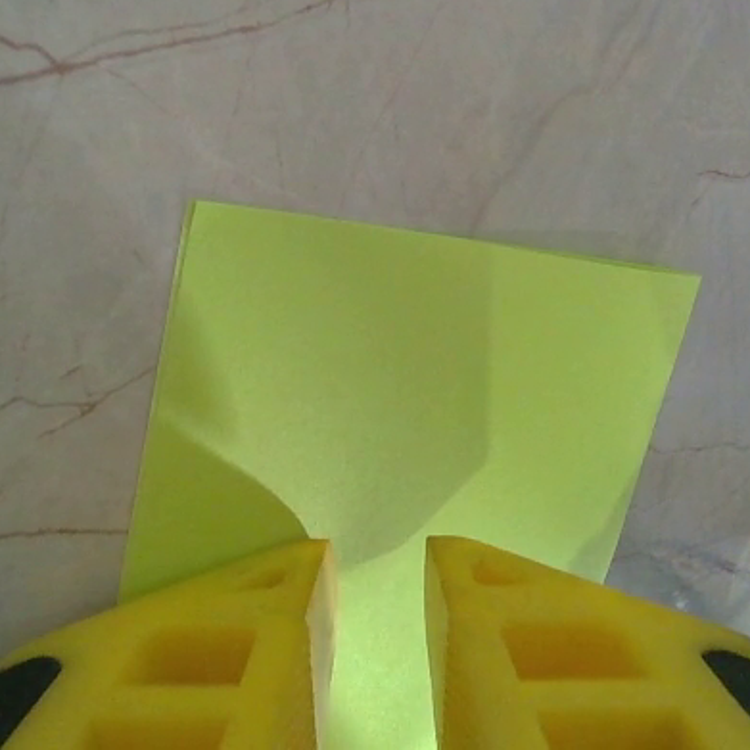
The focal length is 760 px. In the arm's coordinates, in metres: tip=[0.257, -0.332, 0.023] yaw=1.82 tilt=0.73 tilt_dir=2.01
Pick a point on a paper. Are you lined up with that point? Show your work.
Paper: at (373, 386)
Going straight down, the gripper lands at: (354, 560)
Offset right in the picture ≈ 0.003 m
Offset up in the picture ≈ 0.024 m
Picture right, in the arm's axes = (cos(yaw), sin(yaw)) = (cos(1.82), sin(1.82)) = (-0.247, 0.969)
Picture up, in the arm's axes = (-sin(yaw), cos(yaw)) = (-0.969, -0.247)
Move = offset right × picture right + offset up × picture up = 0.003 × (-0.247, 0.969) + 0.024 × (-0.969, -0.247) = (-0.024, -0.003) m
Target = tip + move = (0.257, -0.332) + (-0.024, -0.003) = (0.233, -0.335) m
Length of the move = √((-0.024)² + (-0.003)²) = 0.024 m
Lined up (within 0.02 m)? 0.024 ≥ 0.02, so no
